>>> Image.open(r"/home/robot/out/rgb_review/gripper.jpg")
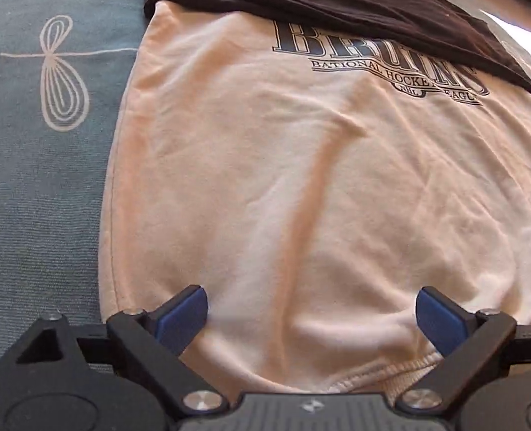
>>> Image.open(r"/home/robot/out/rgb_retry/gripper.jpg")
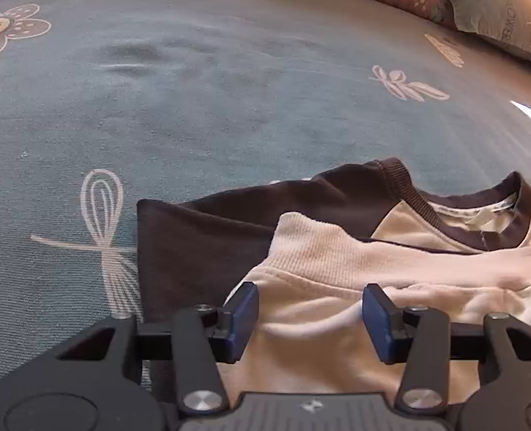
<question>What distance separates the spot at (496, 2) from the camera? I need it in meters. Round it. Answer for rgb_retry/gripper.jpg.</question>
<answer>The distance from the camera to the spot at (496, 2) is 0.67 m.</answer>
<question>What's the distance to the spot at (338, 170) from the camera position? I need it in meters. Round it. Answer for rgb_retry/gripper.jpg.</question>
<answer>In camera coordinates, the spot at (338, 170) has a depth of 0.26 m.</answer>
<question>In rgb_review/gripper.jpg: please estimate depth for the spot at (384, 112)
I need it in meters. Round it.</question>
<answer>The camera's distance to the spot at (384, 112) comes out to 0.25 m.</answer>
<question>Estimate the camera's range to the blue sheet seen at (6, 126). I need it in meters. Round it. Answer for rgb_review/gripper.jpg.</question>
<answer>Relative to the camera, the blue sheet seen at (6, 126) sits at a depth of 0.18 m.</answer>
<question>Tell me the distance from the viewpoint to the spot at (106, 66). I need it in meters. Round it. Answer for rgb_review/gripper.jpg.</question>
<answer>Measured from the camera, the spot at (106, 66) is 0.23 m away.</answer>
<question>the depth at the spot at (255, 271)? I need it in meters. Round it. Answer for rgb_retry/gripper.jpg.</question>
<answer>The z-distance from the camera to the spot at (255, 271) is 0.18 m.</answer>
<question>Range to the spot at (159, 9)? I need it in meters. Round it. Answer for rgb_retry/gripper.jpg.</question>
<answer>The spot at (159, 9) lies at roughly 0.42 m from the camera.</answer>
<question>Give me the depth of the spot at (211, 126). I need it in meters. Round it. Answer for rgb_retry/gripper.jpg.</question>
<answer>The z-distance from the camera to the spot at (211, 126) is 0.28 m.</answer>
